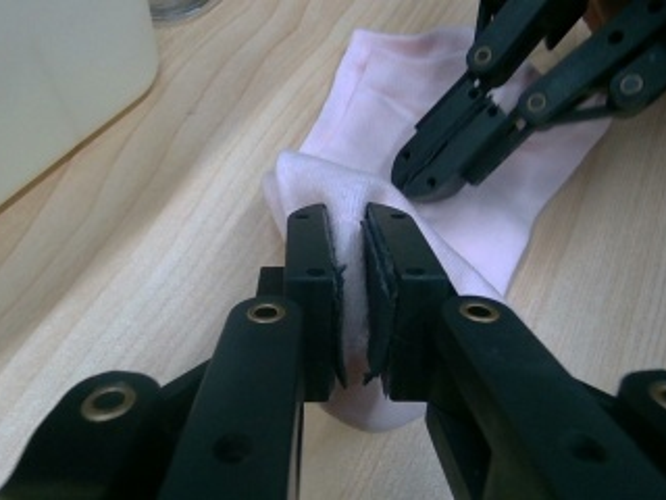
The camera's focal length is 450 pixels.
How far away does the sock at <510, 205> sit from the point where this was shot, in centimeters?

16.9 centimeters

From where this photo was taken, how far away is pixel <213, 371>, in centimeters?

6.1 centimeters

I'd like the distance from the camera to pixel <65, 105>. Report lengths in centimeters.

14.7 centimeters

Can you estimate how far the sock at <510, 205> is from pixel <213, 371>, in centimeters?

14.0 centimeters

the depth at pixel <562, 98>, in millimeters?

127 millimeters

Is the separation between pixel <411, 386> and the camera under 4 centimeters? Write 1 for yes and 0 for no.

0

